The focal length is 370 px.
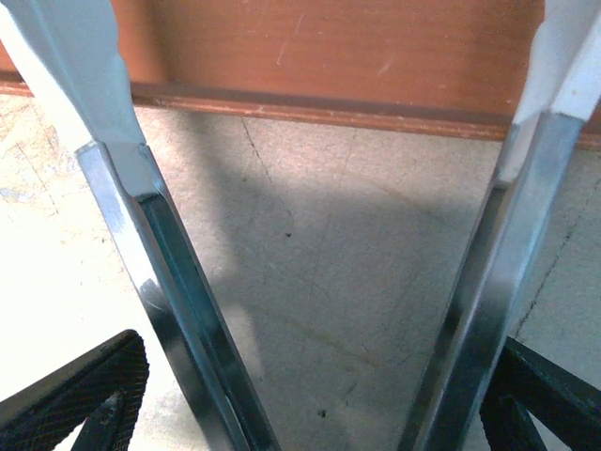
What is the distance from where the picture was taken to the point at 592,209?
0.091 meters

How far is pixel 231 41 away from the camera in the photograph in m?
0.099

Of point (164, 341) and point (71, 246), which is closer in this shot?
point (164, 341)

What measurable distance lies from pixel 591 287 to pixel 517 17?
6.9 cm

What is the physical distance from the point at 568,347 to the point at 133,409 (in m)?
0.110

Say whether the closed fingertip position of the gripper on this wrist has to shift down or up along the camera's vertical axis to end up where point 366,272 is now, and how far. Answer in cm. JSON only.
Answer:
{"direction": "up", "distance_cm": 1.9}

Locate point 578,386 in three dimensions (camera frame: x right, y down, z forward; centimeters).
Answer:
(4.9, 2.9, 6.4)

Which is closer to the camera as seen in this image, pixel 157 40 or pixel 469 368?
pixel 469 368

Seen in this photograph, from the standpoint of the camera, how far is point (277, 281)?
102mm

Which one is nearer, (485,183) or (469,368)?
(469,368)

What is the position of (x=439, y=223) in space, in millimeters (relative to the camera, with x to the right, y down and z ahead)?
(36, 0, 96)

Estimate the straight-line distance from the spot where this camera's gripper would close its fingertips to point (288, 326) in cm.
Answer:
0.9

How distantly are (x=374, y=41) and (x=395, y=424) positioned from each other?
0.101m

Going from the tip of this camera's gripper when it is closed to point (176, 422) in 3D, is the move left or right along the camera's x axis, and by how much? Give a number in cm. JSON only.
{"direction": "left", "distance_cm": 3.8}

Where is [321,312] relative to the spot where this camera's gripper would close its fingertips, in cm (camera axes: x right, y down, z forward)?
(0.4, -0.8, 0.4)

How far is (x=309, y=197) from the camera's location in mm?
100

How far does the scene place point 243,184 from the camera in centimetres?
10.2

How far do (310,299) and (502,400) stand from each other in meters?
0.050

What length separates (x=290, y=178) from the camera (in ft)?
0.330

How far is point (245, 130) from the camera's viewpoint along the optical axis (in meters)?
0.102

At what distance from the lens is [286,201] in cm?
10.1

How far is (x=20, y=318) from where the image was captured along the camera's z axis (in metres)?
0.112

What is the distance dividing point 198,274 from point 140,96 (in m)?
0.051

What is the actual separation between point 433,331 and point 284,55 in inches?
3.26

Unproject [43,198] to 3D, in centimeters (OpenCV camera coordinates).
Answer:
(-7.8, -0.8, 11.1)
